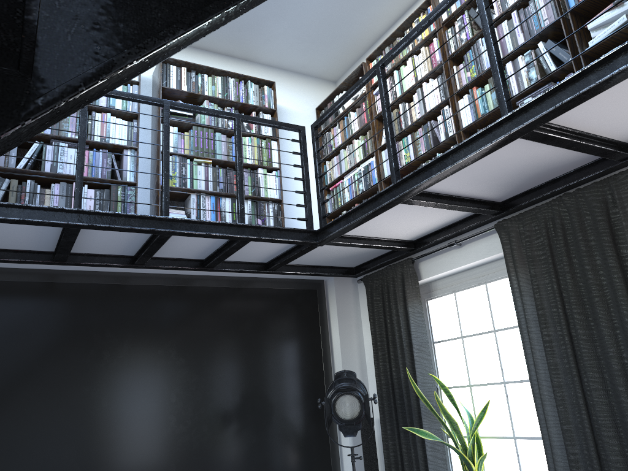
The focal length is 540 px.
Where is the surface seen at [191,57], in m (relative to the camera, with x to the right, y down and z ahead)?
(-1.12, -1.42, 4.94)

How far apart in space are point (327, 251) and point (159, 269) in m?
1.31

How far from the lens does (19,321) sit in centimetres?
370

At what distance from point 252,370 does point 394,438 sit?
1.23 metres

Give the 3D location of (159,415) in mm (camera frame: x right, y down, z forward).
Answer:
(-1122, 1462, 3938)

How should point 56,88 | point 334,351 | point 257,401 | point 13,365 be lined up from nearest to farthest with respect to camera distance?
point 56,88, point 13,365, point 257,401, point 334,351

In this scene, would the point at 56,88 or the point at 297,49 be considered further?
the point at 297,49

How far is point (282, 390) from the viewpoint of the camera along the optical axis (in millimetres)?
4458

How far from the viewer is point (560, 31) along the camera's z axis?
314cm

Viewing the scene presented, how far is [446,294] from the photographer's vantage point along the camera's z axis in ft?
13.7

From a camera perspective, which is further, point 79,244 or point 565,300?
point 79,244

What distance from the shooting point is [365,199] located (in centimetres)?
470

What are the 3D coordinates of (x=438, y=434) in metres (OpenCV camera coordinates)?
(0.88, 1.57, 3.86)

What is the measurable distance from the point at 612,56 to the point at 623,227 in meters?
1.14

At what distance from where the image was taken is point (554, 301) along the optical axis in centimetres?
312

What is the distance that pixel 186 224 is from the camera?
11.2ft

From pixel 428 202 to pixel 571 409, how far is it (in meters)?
1.37

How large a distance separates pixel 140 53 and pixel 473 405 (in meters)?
3.88

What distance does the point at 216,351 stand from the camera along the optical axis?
430cm

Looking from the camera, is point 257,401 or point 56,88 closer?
point 56,88

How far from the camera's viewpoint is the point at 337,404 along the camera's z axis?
3698 mm

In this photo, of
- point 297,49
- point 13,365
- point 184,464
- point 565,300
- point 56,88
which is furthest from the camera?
point 297,49

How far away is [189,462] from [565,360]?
266 cm
